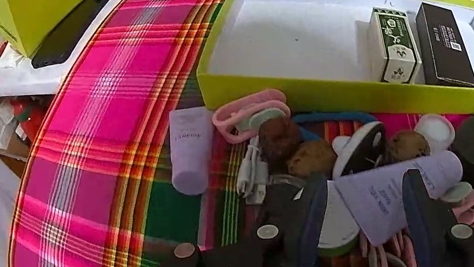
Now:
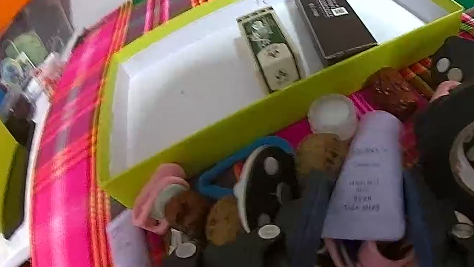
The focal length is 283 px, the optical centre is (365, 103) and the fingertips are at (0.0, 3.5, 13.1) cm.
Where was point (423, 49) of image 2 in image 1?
out of view
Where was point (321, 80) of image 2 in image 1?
[424, 93]
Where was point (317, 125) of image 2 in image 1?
[423, 130]
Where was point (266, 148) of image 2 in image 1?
[378, 124]
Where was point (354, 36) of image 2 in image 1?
[462, 71]
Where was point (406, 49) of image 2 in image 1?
out of view
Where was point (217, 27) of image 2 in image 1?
[343, 2]
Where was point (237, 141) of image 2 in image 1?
[342, 105]
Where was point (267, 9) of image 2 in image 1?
[401, 14]
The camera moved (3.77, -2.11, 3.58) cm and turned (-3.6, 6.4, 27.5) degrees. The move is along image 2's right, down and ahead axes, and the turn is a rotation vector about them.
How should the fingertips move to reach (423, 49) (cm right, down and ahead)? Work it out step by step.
Match in image 1: out of view, so can't triangulate
Depth by eye ≈ 20.0 cm
Right of the camera = (x − centre x) × depth ÷ focal length = (423 − 365) × 20.0 ÷ 283 = 4.1 cm
Down from the camera = (y − centre y) × depth ÷ focal length = (49 − 103) × 20.0 ÷ 283 = -3.8 cm
From the fingertips = (right, down, depth) − fingertips = (4.1, -3.8, 20.0) − (0.0, 3.5, 13.1) = (4.1, -7.3, 6.9) cm
Would the fingertips close on that exact spot? no
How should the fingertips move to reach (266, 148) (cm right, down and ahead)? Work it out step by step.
Match in image 1: (378, 124)
Lens distortion: small
With the camera's turn undone = (378, 124) rotated by (3.6, -6.4, -27.5) degrees = (352, 106)
Disparity in x = 352 − 266 = 86 px
Pixels from centre = 352 − 365 = -13 px
Depth = (focal length × move right − pixels from centre × move ahead) ÷ disparity = (283 × 3.77 − (-13) × 3.58) ÷ 86 = (1066.91 − (-46.54)) ÷ 86 = 1113.45 ÷ 86 = 12.9 cm
Right of the camera ≈ -4.8 cm
Down from the camera ≈ 2.2 cm
From the fingertips = (right, down, depth) − fingertips = (-4.8, 2.2, 12.9) − (0.0, 3.5, 13.1) = (-4.8, -1.3, -0.2) cm
Would the fingertips close on that exact spot? maybe
